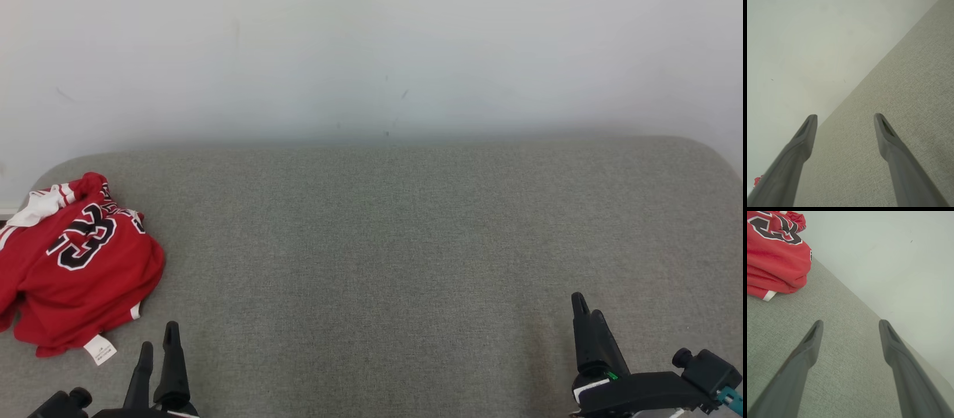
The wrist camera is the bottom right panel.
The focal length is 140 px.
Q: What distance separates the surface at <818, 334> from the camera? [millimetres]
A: It's about 95 mm away.
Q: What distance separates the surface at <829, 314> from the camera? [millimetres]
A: It's about 283 mm away.
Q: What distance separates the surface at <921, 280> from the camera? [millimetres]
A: It's about 579 mm away.
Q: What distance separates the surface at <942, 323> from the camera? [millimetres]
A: It's about 664 mm away.
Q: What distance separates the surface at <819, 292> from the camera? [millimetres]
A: It's about 304 mm away.
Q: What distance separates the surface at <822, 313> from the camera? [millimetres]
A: It's about 268 mm away.
